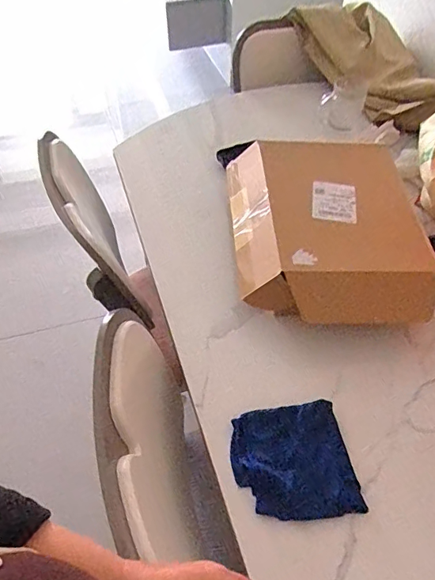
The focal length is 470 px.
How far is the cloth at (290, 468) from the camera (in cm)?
62.6
